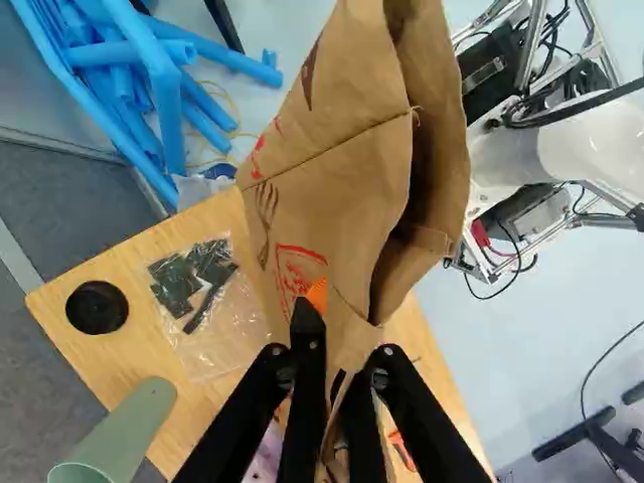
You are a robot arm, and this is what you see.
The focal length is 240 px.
**Estimate depth: the green tumbler @ <125, 433>.
A: 0.603 meters
B: 0.315 meters**
B

**Estimate the camera's range to the spot at <198, 66>.
A: 0.224 meters
B: 1.955 meters
C: 0.949 meters
D: 0.461 meters**
C

**Can you tell if the round black cap @ <98, 307> is more than 0.3 meters away from the camera?
A: Yes
B: No**
A

**Is the spot at <97, 461> less than 0.2 meters from the camera?
A: Yes
B: No**
B

**How far are the green tumbler @ <125, 433> and the round black cap @ <98, 307> from each other?
A: 0.388 meters
B: 0.194 meters**
B

